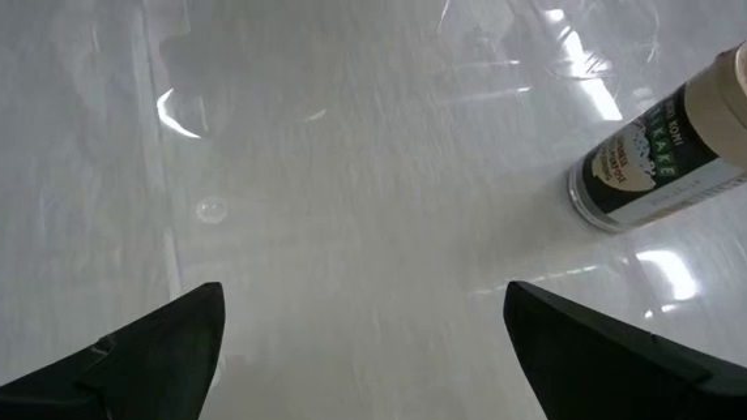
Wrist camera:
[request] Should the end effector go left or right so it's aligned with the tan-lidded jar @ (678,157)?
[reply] right
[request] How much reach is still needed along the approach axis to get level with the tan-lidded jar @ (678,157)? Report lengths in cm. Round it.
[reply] ~11 centimeters
